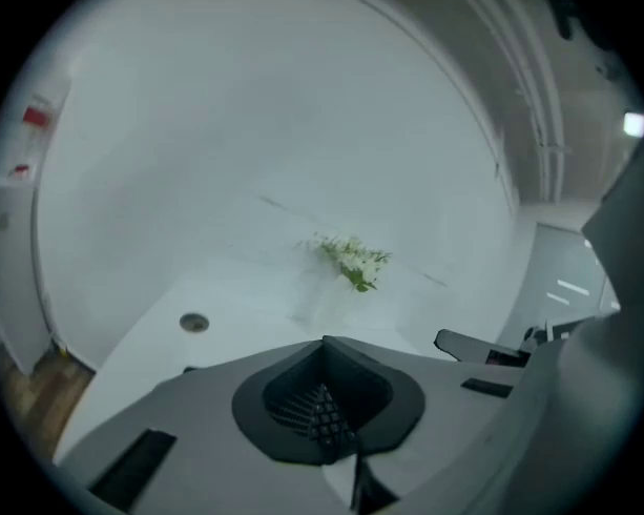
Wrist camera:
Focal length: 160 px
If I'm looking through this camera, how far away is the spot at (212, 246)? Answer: The z-distance from the camera to the spot at (212, 246) is 35.5 cm.
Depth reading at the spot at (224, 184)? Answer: The camera sees the spot at (224, 184) at a depth of 33.1 cm.
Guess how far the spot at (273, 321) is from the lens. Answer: The photo places the spot at (273, 321) at a depth of 44.0 cm.
